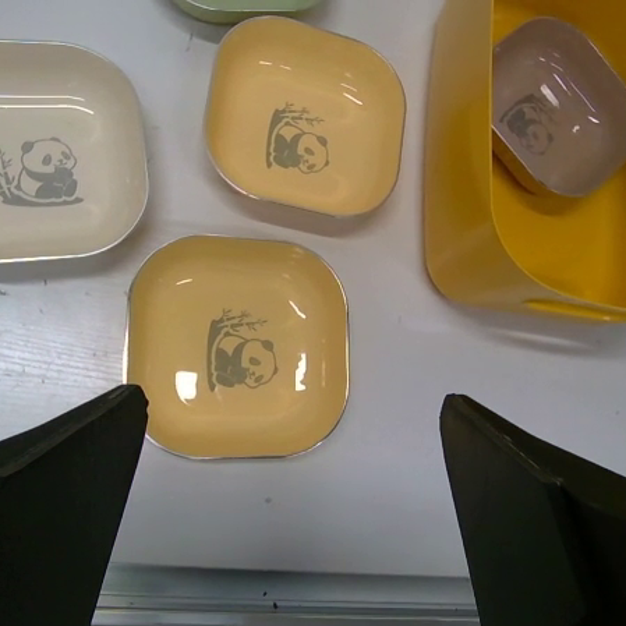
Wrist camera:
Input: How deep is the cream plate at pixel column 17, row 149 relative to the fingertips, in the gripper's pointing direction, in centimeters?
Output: About 24.4 centimeters
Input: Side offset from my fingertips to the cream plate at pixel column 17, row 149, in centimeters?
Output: Left: 19.3 centimeters
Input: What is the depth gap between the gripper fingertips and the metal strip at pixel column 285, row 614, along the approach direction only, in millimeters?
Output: About 12 millimeters
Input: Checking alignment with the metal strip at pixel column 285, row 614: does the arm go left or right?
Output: Left
